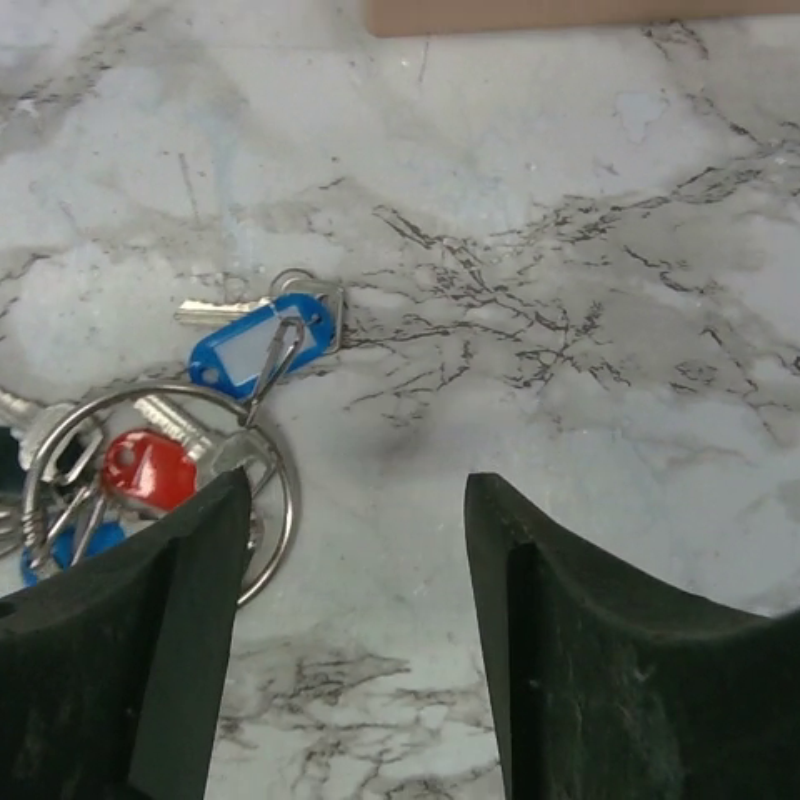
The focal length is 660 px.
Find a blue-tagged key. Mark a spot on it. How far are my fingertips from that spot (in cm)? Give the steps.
Where the fingertips would meet: at (356, 483), depth ≈ 14.9 cm
Blue-tagged key: at (229, 359), depth ≈ 20.9 cm
Forward = object depth - fingertip depth = 20.9 - 14.9 = 6.0 cm
Right of the fingertips ≈ -4.3 cm
Down from the fingertips ≈ -3.2 cm
Total distance = √(forward² + right² + down²) = √(6.0² + (-4.3)² + (-3.2)²) = 8.0 cm
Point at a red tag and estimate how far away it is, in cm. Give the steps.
Position in the image: (147, 467)
Edge pixels: (139, 500), (163, 438)
Span in the image = √((163 - 139)² + (500 - 438)²) = 66 px
Physical span ≈ 2.2 cm
Depth = focal length · physical span / span in the image = 660 · 2.2 / 66 = 22.0 cm
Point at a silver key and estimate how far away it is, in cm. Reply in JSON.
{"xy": [34, 417], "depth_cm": 21.1}
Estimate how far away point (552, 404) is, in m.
0.215
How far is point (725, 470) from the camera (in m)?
0.220
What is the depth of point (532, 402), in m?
0.215
